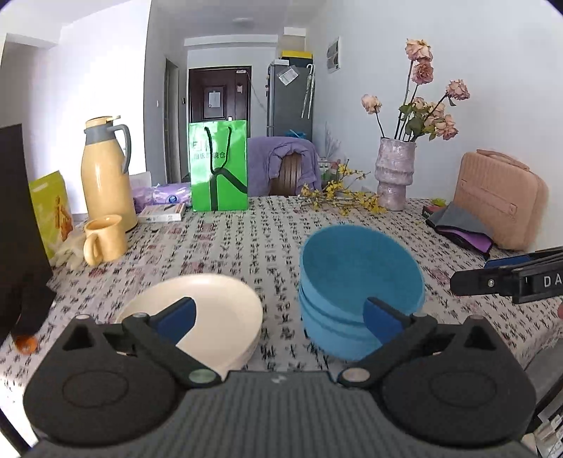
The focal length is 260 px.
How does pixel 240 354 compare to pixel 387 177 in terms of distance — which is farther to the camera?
pixel 387 177

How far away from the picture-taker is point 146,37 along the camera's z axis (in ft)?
6.896

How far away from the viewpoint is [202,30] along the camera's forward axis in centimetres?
331.9

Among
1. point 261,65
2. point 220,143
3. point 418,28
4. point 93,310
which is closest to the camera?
point 93,310

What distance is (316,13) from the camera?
2.545 meters

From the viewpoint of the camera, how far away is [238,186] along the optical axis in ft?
2.605

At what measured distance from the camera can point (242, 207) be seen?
32.25 inches

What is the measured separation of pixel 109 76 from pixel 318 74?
2.524m

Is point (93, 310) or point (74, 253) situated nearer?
point (93, 310)

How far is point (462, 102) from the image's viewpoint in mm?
803

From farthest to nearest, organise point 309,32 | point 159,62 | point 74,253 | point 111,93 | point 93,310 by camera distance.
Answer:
point 309,32, point 159,62, point 111,93, point 74,253, point 93,310

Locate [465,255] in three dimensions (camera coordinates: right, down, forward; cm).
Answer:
(47.9, 5.3, 55.6)

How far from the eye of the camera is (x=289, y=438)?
40mm

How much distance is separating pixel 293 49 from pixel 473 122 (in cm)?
353.2

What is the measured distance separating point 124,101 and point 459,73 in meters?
3.122

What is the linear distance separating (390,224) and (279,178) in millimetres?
853

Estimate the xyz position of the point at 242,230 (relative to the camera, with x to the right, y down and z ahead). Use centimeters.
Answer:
(-9.7, -1.0, 67.2)

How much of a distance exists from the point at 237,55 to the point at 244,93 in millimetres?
813

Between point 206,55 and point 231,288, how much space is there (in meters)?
5.323

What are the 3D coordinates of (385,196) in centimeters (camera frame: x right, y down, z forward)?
(36.4, -13.3, 85.7)

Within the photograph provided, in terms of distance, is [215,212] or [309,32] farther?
[309,32]

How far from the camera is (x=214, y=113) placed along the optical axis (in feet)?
15.385

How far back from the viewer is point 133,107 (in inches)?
94.66
